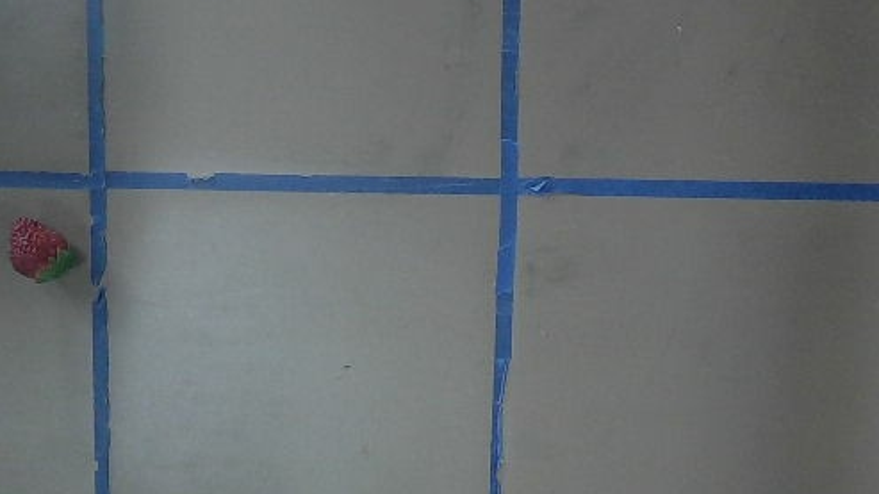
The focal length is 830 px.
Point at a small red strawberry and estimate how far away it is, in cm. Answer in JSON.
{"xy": [45, 257], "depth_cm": 47.2}
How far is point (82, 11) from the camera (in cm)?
48.3
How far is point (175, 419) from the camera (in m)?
0.506
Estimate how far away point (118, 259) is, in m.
0.497
